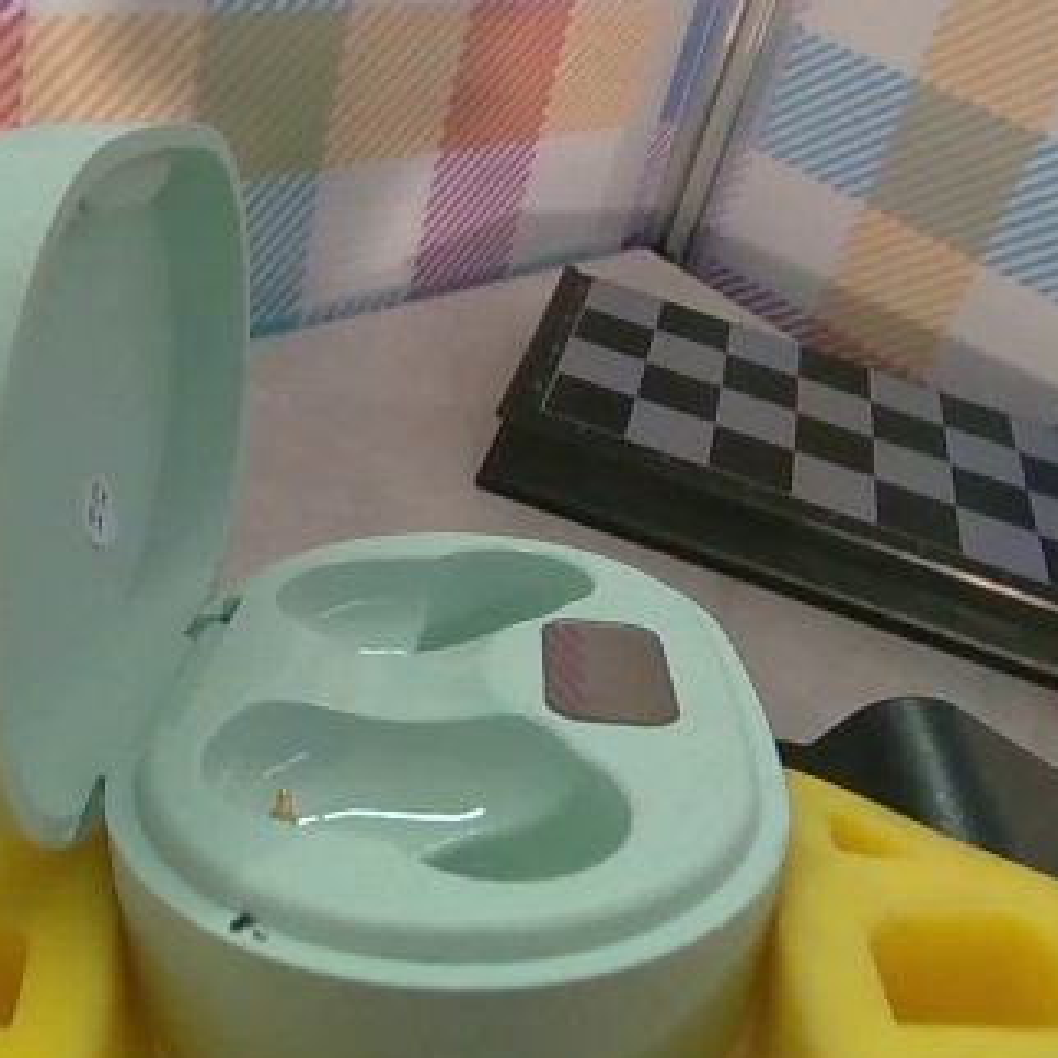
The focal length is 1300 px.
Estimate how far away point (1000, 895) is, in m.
0.068
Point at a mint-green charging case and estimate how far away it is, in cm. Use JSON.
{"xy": [441, 803], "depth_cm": 7.5}
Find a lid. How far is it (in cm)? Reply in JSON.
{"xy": [119, 277], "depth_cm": 9.0}
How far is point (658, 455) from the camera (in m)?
0.588
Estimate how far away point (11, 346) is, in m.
0.057
